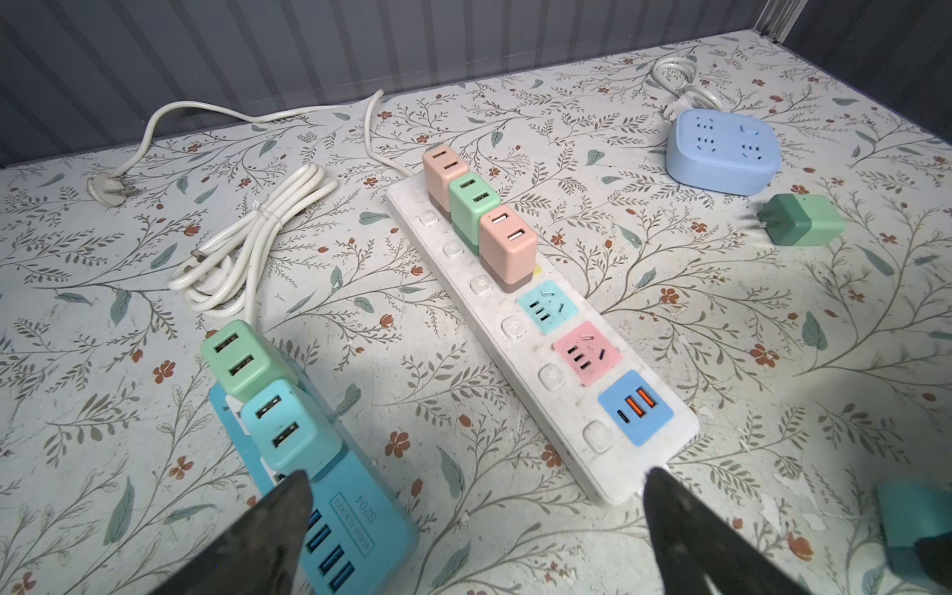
Suppose the picture is spun 180°: on which side of the white power strip near <533, 350> does the blue power strip near <350, 519> land, right or left? Answer: right
To push the blue power strip near <350, 519> toward the gripper, which side of it should your hand go on, right or left, as seen from the camera? Answer: left
If this photo were flipped horizontally, would the white power strip near <533, 350> appear on the right or left side of the gripper? Answer: left
If a scanner read this picture from top to bottom, which of the blue power strip near <350, 519> or the white power strip near <533, 350> would get scanned first? Answer: the white power strip
